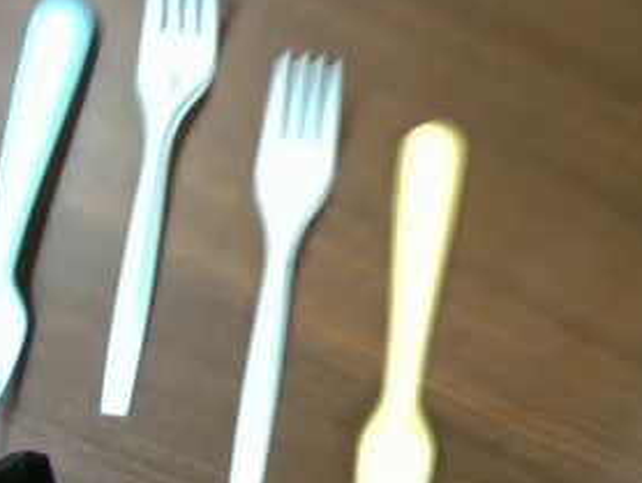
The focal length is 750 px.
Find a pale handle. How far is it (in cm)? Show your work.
Location: (433, 149)
Edge pixels: (397, 403), (437, 123)
Size in pixels = sqrt((437 - 397)^2 + (403 - 123)^2) = 283 px
Actual size: about 10.6 cm
Depth = focal length * actual size / size in pixels = 750 * 10.6 / 283 = 28.1 cm
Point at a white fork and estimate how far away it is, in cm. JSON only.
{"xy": [305, 98], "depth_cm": 28.5}
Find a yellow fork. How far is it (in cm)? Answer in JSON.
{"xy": [398, 442], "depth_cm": 27.3}
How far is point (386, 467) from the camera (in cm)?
27.2
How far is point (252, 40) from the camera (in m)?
0.286
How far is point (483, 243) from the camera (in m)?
0.290
